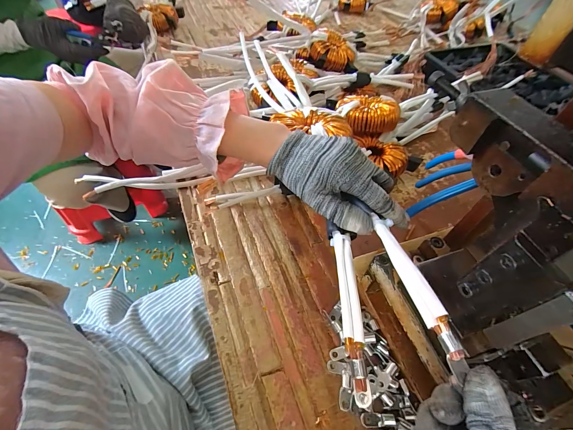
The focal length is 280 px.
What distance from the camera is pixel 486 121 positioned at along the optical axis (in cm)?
18.7

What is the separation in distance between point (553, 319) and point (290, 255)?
0.919ft

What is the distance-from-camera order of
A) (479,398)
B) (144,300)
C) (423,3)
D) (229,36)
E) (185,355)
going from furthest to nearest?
(423,3), (229,36), (144,300), (185,355), (479,398)

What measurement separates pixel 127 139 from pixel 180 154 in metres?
0.052

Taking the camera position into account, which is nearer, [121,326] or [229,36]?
[121,326]

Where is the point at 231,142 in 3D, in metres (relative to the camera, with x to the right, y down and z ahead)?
(-0.055, -0.073, 0.278)

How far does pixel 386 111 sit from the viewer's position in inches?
18.03

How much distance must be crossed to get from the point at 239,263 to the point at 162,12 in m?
0.805

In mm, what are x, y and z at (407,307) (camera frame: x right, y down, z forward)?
(116, 89, 265)

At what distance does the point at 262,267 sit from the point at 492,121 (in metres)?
0.289

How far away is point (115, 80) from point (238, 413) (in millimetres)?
355

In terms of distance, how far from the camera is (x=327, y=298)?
13.80 inches

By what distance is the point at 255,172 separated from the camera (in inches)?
16.27

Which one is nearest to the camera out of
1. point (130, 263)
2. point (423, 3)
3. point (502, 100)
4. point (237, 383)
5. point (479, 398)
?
point (479, 398)

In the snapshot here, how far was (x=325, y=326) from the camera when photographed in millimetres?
332

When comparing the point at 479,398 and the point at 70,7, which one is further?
the point at 70,7

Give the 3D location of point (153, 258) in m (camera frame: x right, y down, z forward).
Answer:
(-0.573, 0.185, 1.183)

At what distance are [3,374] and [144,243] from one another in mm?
1170

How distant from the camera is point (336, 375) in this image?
0.299 metres

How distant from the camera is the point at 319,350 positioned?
315 millimetres

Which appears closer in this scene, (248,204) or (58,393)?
(58,393)

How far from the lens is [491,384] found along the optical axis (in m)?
0.160

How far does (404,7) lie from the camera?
3.284ft
